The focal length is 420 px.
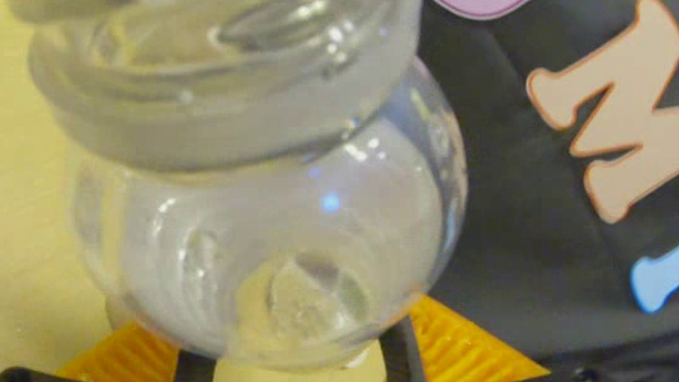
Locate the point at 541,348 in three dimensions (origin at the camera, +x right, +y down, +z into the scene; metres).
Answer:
(0.399, 0.371, 0.705)

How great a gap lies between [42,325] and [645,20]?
851 millimetres

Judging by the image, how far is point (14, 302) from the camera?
0.19 metres

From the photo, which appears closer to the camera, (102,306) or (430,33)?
(102,306)

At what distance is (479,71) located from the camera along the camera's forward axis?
614 mm

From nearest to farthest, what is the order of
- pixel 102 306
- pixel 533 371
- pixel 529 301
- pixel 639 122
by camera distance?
pixel 533 371 → pixel 102 306 → pixel 639 122 → pixel 529 301

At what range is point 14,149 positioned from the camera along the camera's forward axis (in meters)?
0.23

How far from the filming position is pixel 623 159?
1.898ft

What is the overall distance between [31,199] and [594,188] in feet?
2.43

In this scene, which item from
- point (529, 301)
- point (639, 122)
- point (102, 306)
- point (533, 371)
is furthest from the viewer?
point (529, 301)

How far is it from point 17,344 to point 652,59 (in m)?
0.85

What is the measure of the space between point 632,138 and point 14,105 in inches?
31.70

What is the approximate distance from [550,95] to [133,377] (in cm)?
67.2

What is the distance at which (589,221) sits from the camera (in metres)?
0.63

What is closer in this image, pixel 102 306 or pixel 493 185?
pixel 102 306

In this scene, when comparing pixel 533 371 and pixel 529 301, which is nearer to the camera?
pixel 533 371

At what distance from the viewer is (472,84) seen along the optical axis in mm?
623

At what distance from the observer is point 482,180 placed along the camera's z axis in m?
0.67

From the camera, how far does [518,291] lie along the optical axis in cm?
69.7

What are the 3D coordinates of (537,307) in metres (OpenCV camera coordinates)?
(0.369, 0.261, 0.693)

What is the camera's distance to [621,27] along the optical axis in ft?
1.68

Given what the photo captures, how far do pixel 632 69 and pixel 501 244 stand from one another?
405 millimetres

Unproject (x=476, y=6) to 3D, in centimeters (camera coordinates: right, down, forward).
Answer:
(22.7, -32.7, 57.9)
